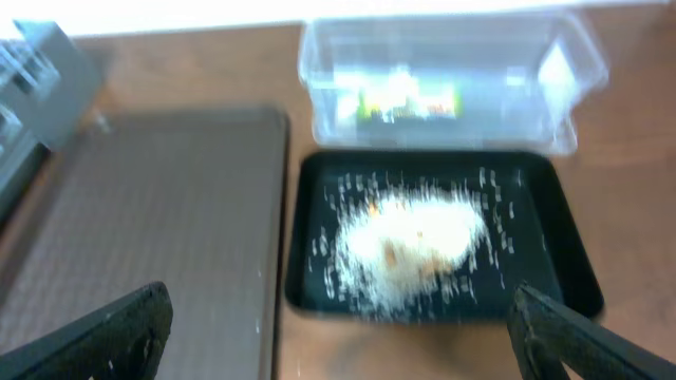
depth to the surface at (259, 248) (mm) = 371
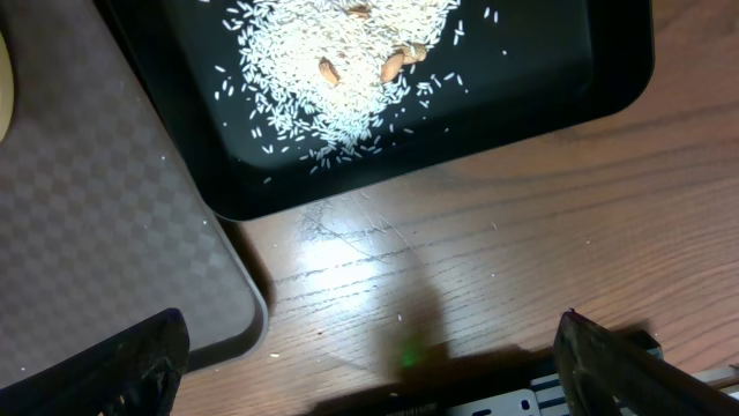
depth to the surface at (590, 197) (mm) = 272
